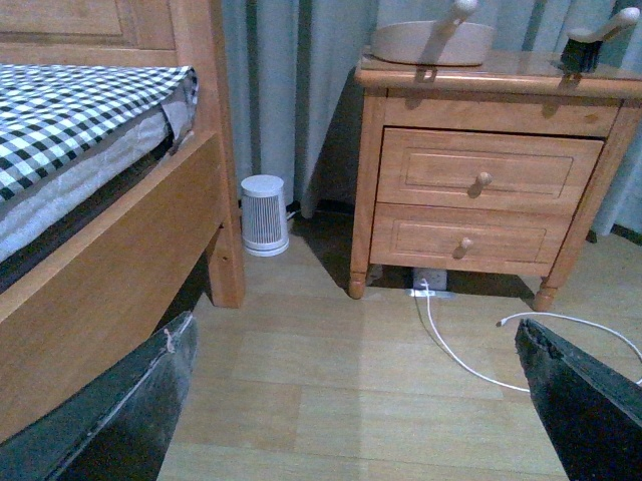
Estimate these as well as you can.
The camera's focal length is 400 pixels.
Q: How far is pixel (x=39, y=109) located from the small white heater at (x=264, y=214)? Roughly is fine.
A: Looks like 0.61 metres.
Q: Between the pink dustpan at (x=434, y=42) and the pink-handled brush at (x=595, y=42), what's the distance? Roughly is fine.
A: My estimate is 0.25 metres.
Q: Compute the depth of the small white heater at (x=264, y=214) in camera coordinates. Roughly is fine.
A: About 0.98 metres from the camera.
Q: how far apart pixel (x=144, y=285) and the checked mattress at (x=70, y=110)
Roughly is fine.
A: It comes to 0.19 metres.
